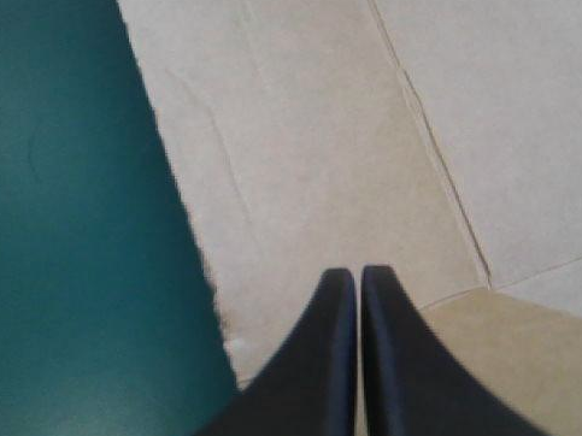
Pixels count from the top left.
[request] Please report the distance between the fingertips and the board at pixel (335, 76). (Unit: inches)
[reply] 4.5 inches, roughly.
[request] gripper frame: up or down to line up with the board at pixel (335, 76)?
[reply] The gripper should go up.
